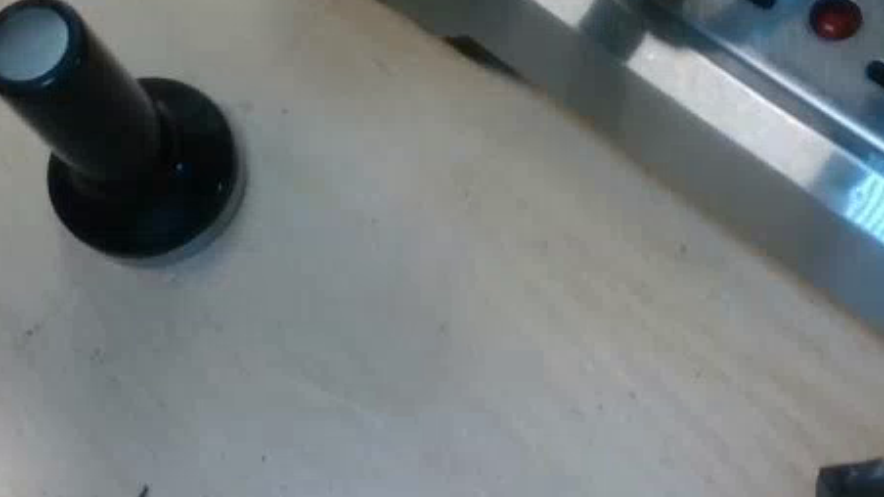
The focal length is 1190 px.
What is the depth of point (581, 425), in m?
0.29
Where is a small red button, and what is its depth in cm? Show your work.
Location: (834, 16)
Edge pixels: (808, 17), (863, 17)
Span in pixels = 863 - 808 = 55 px
Physical span ≈ 1.1 cm
Distance = focal length * physical span / span in pixels = 1190 * 1.1 / 55 = 23.8 cm
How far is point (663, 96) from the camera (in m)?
0.26
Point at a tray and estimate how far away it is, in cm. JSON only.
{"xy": [873, 190], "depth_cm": 24.7}
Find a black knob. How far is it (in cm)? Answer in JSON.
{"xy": [100, 132], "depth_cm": 27.9}
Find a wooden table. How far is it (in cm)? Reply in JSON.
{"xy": [442, 406], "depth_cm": 29.6}
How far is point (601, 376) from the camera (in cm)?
29.4
